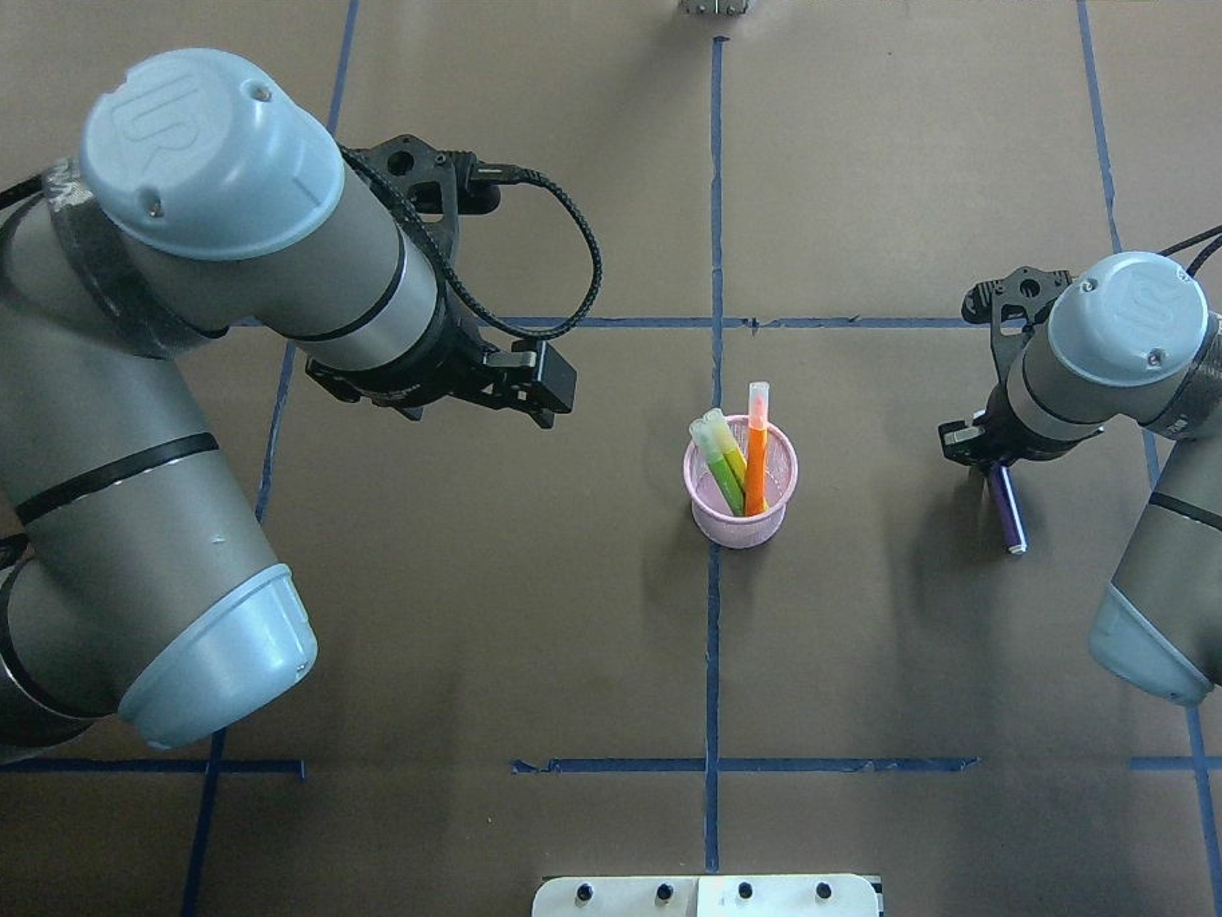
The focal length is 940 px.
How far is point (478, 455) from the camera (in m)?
0.851
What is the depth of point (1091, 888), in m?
0.728
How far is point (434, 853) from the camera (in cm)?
73.3
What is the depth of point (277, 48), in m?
1.013
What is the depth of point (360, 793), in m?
0.745
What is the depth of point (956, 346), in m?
0.893
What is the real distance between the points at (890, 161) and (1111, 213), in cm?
22.8
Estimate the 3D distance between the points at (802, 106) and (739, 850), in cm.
72.1
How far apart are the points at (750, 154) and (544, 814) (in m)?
0.654
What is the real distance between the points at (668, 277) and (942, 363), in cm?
27.7
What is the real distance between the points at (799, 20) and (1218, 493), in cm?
72.4
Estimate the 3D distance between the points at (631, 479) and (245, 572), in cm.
47.9
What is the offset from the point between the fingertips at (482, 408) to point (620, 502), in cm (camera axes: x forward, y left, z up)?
19.9, -6.8, -7.8
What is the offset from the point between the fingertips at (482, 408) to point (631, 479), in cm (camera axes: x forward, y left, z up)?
20.9, -7.7, -5.8
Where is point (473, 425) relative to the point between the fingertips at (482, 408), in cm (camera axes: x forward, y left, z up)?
22.5, 7.0, -0.9
